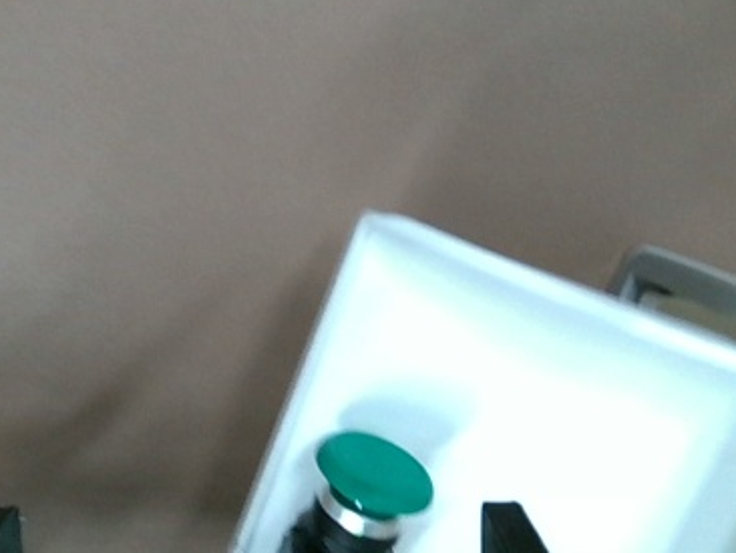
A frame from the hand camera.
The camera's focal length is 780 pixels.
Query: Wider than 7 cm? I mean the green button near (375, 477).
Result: no
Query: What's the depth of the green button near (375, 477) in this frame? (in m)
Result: 0.234
